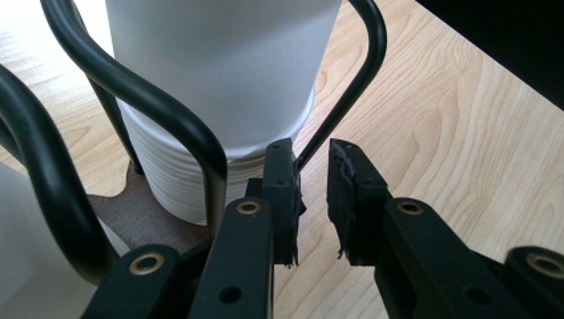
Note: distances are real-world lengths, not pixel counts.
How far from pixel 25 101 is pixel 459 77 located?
1.209ft

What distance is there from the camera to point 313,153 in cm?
15.9

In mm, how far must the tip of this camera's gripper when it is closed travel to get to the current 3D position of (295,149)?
109

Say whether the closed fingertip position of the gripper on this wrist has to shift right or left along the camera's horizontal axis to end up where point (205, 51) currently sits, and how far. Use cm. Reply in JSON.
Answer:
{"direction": "left", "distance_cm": 2.9}

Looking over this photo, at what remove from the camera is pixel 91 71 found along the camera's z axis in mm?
61

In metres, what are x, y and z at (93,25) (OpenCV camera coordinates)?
(-0.151, -0.107, 0.230)

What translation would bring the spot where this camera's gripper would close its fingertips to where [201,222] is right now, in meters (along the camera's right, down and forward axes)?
(-0.055, 0.033, 0.050)

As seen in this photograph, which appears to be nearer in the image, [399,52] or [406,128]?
[406,128]

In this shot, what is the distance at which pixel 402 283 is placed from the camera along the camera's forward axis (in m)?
0.07

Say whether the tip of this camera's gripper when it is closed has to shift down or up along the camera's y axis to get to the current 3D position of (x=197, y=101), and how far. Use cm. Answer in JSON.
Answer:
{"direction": "up", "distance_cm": 1.7}

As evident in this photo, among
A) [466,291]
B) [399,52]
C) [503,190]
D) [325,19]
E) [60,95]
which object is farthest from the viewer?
[399,52]

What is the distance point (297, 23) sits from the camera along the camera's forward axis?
64mm

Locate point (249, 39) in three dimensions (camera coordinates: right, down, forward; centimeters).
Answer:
(-0.8, -3.0, 7.1)

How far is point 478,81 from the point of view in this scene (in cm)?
32.3

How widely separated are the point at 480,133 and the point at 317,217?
0.20 m

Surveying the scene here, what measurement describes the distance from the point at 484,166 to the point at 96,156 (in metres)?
0.31

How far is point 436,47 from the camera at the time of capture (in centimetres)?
33.7

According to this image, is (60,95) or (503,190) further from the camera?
(503,190)

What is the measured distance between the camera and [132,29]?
2.88 inches

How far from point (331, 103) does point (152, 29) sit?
199 mm

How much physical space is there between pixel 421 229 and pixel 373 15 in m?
0.07

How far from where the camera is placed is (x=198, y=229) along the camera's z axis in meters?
0.17

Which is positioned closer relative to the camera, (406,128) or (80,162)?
(80,162)

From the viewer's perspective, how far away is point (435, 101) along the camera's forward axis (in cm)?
28.7

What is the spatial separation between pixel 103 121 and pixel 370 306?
0.21 metres

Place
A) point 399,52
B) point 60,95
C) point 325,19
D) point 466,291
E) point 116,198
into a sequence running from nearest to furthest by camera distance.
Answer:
point 466,291 < point 325,19 < point 116,198 < point 60,95 < point 399,52

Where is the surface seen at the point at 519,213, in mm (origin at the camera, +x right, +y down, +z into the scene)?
(202, 46, 244)
